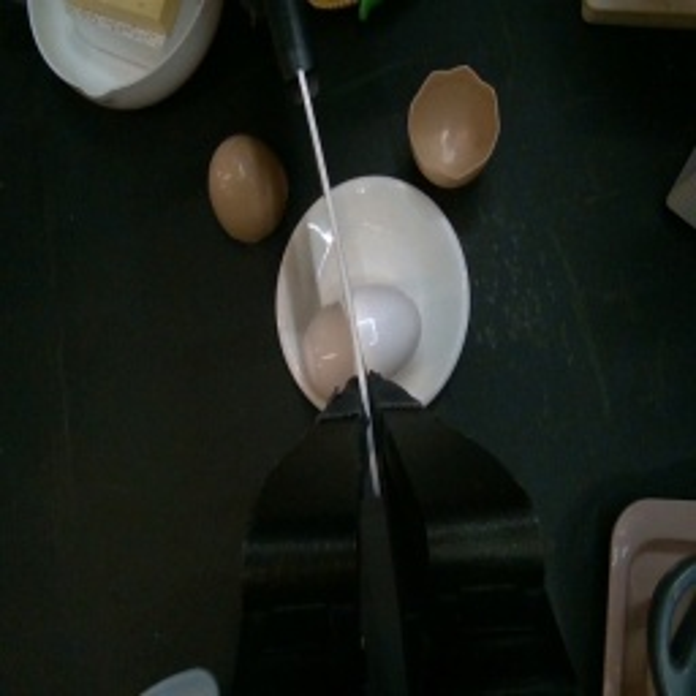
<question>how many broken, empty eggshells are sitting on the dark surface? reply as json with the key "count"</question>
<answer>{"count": 1}</answer>
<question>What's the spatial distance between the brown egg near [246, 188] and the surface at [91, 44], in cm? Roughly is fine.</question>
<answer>15 centimeters</answer>
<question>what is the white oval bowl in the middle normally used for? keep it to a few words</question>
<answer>holding or serving food</answer>
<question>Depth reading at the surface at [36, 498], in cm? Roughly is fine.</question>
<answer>25 centimeters</answer>
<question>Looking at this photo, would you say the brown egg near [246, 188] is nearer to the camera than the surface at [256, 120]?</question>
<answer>yep</answer>
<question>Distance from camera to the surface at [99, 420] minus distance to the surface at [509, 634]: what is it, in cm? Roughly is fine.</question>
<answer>18 centimeters</answer>
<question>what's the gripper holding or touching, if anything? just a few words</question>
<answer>a thin metal tool with a black handle</answer>
